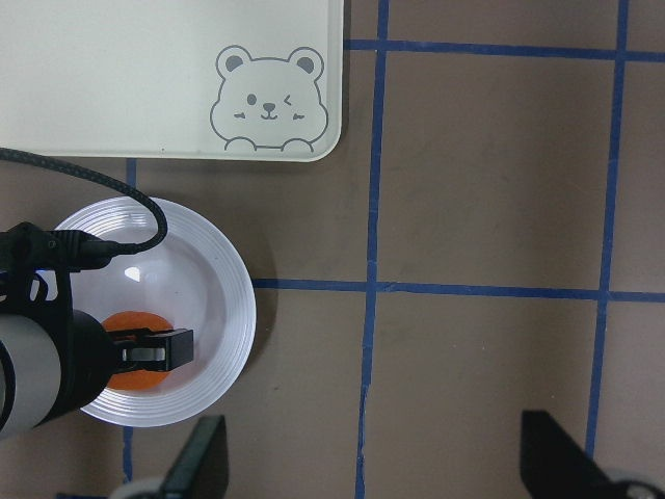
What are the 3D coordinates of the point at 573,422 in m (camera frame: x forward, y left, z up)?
(0.505, -0.247, -0.186)

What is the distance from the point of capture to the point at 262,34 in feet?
1.542

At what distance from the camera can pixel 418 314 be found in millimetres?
495

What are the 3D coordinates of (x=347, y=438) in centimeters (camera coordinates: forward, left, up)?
(50.4, -0.9, -20.1)

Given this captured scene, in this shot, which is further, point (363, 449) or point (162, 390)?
point (363, 449)

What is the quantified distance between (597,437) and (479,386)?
139mm

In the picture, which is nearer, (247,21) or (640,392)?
(247,21)

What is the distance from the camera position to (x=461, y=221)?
488 mm

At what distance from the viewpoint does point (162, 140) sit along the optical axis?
477 millimetres

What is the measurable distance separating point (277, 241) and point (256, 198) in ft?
0.161

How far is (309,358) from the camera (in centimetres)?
49.7

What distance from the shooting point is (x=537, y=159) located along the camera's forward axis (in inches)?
19.04

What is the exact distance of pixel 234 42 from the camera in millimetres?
470

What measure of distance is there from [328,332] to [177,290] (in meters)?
0.159

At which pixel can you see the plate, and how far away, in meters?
[224,303], 0.468 meters

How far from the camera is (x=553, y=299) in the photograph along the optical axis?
1.623 ft

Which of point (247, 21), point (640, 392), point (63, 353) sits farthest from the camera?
point (640, 392)

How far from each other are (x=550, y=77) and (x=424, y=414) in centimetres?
36.6
